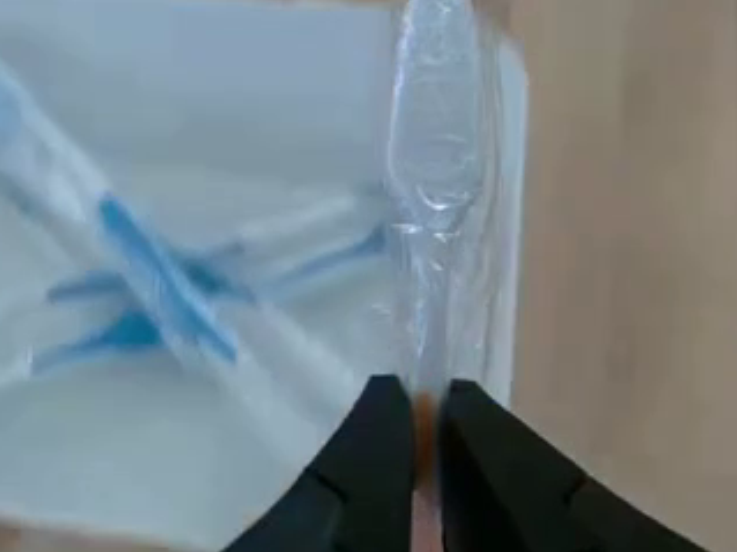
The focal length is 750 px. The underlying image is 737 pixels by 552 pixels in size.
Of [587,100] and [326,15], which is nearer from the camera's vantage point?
[326,15]

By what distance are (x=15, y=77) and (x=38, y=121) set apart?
0.065 feet

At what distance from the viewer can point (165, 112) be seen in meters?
0.24

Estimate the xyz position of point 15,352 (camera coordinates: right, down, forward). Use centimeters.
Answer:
(-10.6, 2.3, 22.1)

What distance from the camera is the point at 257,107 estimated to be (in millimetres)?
231

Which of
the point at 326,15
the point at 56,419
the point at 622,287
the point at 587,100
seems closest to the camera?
the point at 326,15

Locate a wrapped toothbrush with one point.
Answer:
(433, 84)

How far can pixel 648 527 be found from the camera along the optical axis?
0.211 ft

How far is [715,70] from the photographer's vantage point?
288mm

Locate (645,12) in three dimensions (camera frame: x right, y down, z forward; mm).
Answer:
(111, -105, 302)

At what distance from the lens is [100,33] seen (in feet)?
0.70

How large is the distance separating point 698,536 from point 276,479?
12.2 centimetres

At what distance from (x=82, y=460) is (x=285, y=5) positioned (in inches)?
5.69

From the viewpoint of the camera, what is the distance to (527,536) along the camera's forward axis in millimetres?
63

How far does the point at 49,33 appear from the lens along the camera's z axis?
21.4cm

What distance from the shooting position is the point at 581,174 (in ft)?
0.88

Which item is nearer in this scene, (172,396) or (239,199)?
(172,396)

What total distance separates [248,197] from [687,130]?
0.16 meters
